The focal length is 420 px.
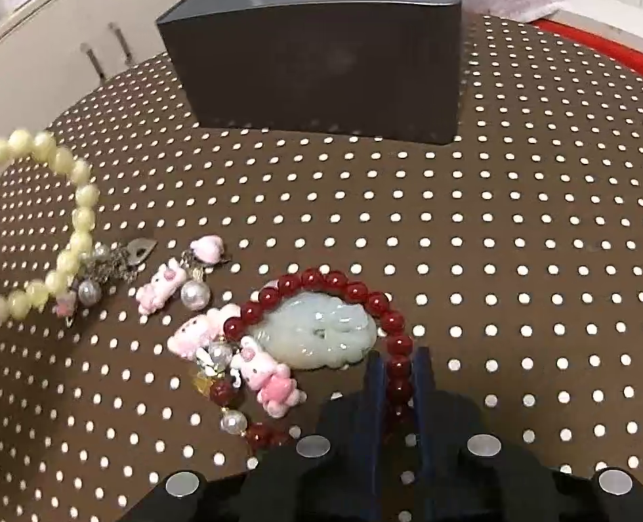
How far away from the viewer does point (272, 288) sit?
0.141 metres

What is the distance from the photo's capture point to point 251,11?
149mm

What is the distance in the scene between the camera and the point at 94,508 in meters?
0.118

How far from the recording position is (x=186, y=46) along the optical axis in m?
0.175

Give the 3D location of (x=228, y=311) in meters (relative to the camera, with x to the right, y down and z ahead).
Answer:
(-0.034, 0.018, 0.150)

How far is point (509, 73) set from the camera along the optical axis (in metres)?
0.203

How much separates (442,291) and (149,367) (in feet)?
0.364

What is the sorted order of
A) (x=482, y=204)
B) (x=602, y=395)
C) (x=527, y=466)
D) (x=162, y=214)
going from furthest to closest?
(x=162, y=214)
(x=482, y=204)
(x=602, y=395)
(x=527, y=466)

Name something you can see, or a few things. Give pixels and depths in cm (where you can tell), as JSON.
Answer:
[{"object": "red bead bracelet", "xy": [336, 284]}, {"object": "pale jade pendant", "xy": [319, 331], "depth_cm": 13.2}, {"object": "dotted table", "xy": [573, 290], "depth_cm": 12.7}, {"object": "pale green bead bracelet", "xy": [65, 196]}, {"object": "open dark box", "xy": [322, 87], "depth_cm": 17.4}]

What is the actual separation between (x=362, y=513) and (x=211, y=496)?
28mm

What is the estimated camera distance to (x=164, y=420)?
0.133m

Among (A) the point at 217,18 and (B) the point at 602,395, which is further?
(A) the point at 217,18

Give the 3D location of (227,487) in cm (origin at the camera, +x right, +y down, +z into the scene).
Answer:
(-2.0, 4.3, 7.2)

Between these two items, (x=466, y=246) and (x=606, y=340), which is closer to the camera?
(x=606, y=340)

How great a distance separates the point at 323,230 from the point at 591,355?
0.356 feet

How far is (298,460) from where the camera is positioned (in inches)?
2.92

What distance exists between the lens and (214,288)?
15.9 cm

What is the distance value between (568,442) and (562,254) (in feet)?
0.228
